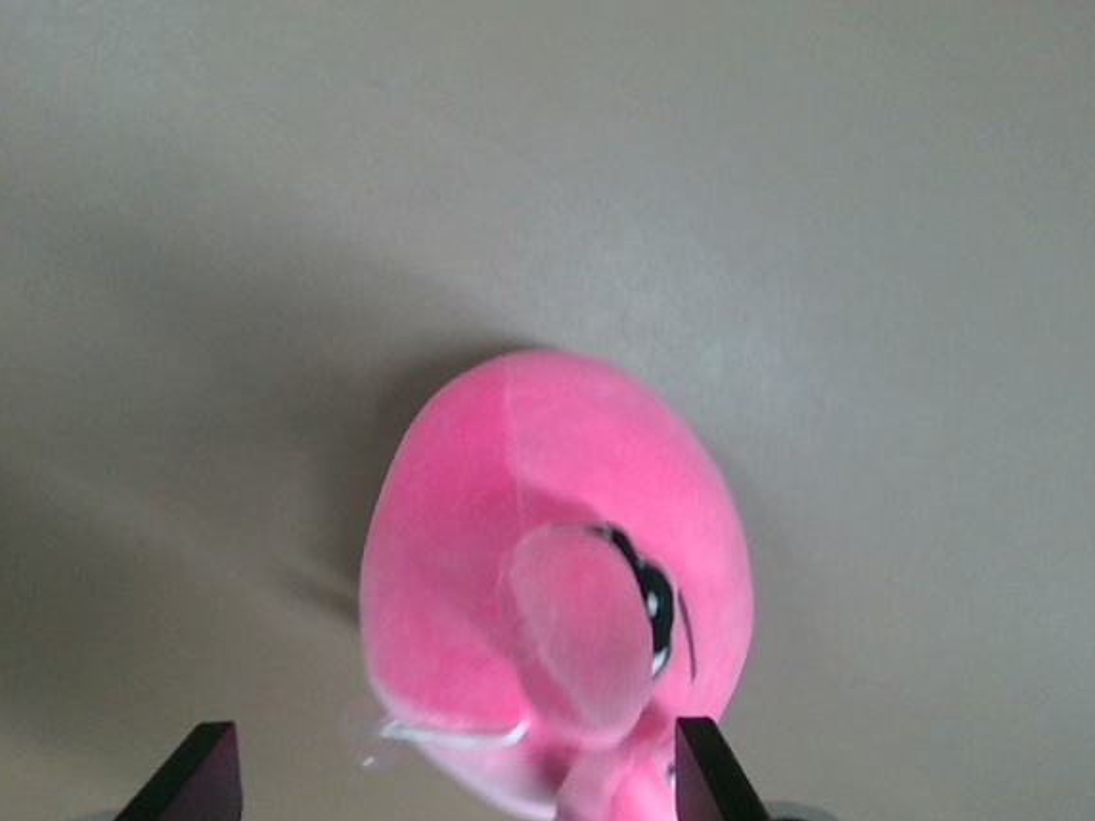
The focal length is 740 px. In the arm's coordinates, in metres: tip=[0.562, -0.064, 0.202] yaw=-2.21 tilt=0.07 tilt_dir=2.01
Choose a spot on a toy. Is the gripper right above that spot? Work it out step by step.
Toy: at (559, 588)
Spot straight below the gripper: (475, 621)
Gap right in the picture ≈ 0.024 m
Gap up in the picture ≈ 0.023 m
Picture right, in the arm's axes = (cos(yaw), sin(yaw)) = (cos(-2.21), sin(-2.21)) = (-0.597, -0.803)
Picture up, in the arm's axes = (-sin(yaw), cos(yaw)) = (0.803, -0.597)
Move = gap right * picture right + gap up * picture up = 0.024 * (-0.597, -0.803) + 0.023 * (0.803, -0.597) = (0.004, -0.033) m
New position = tip + move = (0.562, -0.064) + (0.004, -0.033) = (0.566, -0.097) m
Distance to move = sqrt(0.004^2 + (-0.033)^2) = 0.033 m
Lined up (within 0.02 m)? 0.033 >= 0.02, so no
